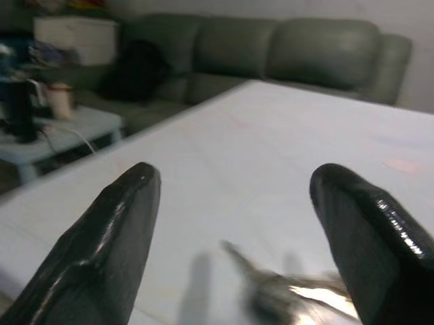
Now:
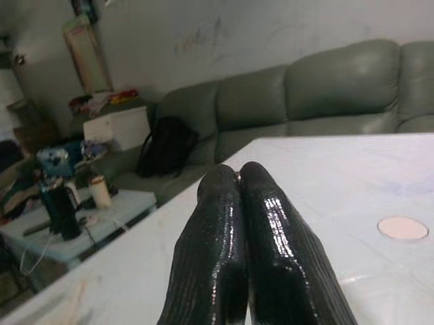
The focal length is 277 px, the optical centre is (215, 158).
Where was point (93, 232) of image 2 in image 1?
[53, 140]
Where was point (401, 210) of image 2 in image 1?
[407, 152]
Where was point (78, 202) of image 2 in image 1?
[40, 103]
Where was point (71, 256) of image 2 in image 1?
[24, 161]
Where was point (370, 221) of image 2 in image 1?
[387, 155]
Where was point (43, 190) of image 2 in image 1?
[0, 80]
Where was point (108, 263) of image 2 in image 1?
[158, 148]
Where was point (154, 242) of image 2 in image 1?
[199, 140]
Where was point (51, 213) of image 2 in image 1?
[5, 109]
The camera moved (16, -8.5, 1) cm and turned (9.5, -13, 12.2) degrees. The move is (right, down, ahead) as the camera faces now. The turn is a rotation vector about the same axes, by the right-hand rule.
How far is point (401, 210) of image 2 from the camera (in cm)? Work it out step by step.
Same point in image 1: (407, 152)
Lens distortion: small
With the camera's turn undone = (407, 152) rotated by (-9.5, 13, -12.2) degrees = (516, 145)
Disparity in x = 516 - 401 = 115 px
Pixels from centre = 516 - 215 = 301 px
Depth = (focal length * move right - pixels from centre * move ahead) / disparity = (277 * 16 - 301 * 1) / 115 = (4432 - 301) / 115 = 4131 / 115 = 35.9 cm
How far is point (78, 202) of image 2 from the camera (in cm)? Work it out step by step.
Same point in image 1: (40, 103)
Lens distortion: small
With the camera's turn undone = (40, 103) rotated by (-9.5, 13, -12.2) degrees = (117, 180)
Disparity in x = 117 - 78 = 39 px
Pixels from centre = 117 - 215 = -98 px
Depth = (focal length * move right - pixels from centre * move ahead) / disparity = (277 * 16 - (-98) * 1) / 39 = (4432 - (-98)) / 39 = 4530 / 39 = 116.2 cm
